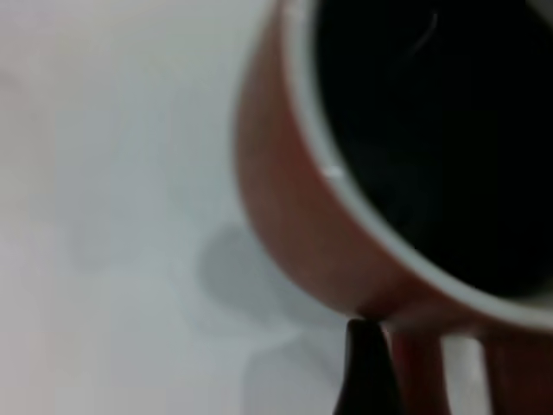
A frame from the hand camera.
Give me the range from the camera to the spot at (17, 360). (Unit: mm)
151 millimeters

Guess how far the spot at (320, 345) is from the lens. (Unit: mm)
163 millimeters

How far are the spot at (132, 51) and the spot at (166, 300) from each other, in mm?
76 millimeters

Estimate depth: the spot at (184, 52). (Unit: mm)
163 millimeters

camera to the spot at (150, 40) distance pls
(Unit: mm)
162 millimeters

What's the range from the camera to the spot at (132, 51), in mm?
161 millimeters

